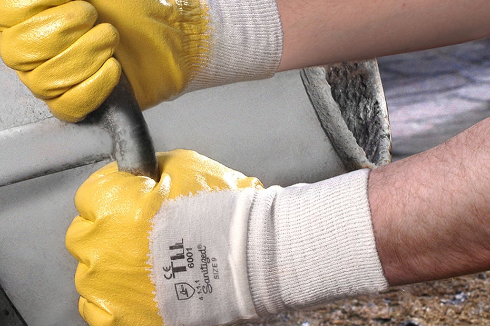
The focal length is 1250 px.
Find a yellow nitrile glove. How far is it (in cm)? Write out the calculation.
Location: (215, 248)
Opposite edges: (73, 255), (374, 238)
Size in pixels = √((374 - 73)² + (255 - 238)²) = 301 px
True size ≈ 16.5 cm
Distance = focal length × true size / size in pixels = 1250 × 16.5 / 301 = 68.5 cm
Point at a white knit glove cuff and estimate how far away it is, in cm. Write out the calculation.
Location: (312, 244)
Opposite edges: (251, 294), (367, 199)
Size in pixels = √((367 - 251)² + (294 - 199)²) = 150 px
True size ≈ 8.3 cm
Distance = focal length × true size / size in pixels = 1250 × 8.3 / 150 = 69.2 cm
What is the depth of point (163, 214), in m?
0.67
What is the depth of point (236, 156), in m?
0.78
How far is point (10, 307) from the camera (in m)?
0.75
